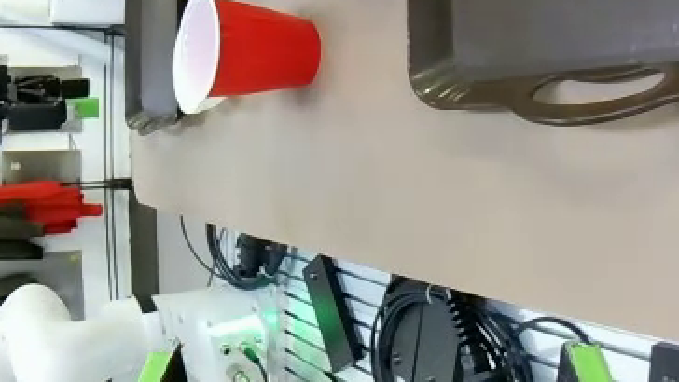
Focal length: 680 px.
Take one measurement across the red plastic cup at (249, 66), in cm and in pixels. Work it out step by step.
Real size ≈ 12.8 cm
Edges: (176, 47), (309, 82)
Apparent size = √((309 - 176)² + (82 - 47)²) = 138 px
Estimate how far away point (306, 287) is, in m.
0.935
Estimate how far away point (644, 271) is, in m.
0.332
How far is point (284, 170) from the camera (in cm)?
66.7
